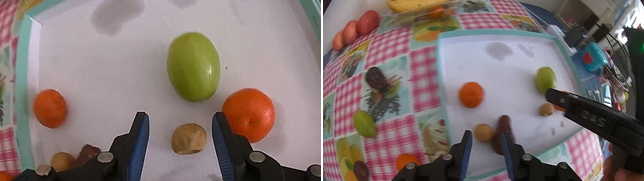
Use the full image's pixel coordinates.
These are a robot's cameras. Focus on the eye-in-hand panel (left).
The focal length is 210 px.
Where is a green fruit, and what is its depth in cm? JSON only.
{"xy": [194, 67], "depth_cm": 13.8}
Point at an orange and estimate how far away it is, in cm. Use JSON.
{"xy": [249, 110], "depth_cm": 12.7}
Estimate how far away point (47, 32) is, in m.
0.213
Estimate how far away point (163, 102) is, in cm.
16.9
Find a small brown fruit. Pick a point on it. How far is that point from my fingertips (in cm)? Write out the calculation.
Where the fingertips would meet: at (180, 122), depth ≈ 12.9 cm
Small brown fruit: at (189, 139), depth ≈ 13.8 cm
Ahead = object depth − fingertip depth = 13.8 − 12.9 = 0.9 cm
Right of the fingertips ≈ 0.6 cm
Down from the fingertips ≈ 1.5 cm
Total distance = √(ahead² + right² + down²) = √(0.9² + 0.6² + 1.5²) = 1.8 cm
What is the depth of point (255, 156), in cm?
7.6
